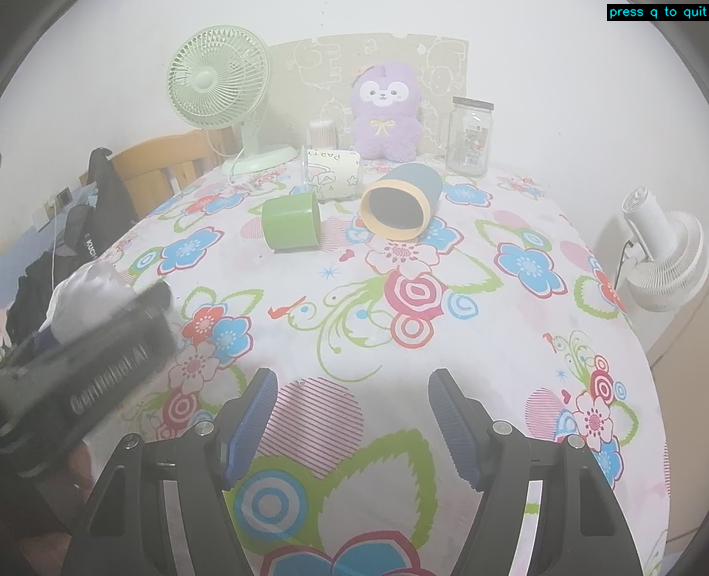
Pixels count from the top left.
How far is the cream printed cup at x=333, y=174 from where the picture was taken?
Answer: Close to 28.9 cm.
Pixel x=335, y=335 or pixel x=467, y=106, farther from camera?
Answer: Pixel x=467, y=106 is further away.
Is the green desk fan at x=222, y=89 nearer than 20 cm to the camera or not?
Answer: no
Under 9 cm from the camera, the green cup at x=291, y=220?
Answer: no
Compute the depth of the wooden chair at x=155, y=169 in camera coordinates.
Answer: 62.8 cm from the camera.
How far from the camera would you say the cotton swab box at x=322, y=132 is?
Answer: Maybe 49.5 cm.
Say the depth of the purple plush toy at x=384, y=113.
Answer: About 40.1 cm.
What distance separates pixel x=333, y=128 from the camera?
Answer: I'd say 50.1 cm.
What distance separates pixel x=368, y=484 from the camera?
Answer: Close to 11.1 cm.
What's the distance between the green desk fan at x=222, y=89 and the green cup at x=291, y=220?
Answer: The distance is about 35.3 cm.
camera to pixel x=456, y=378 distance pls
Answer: The camera is 15.0 cm from pixel x=456, y=378.
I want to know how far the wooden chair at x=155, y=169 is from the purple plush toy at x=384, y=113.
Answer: 73.2 cm or so.
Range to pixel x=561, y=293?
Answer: Estimated at 19.7 cm.
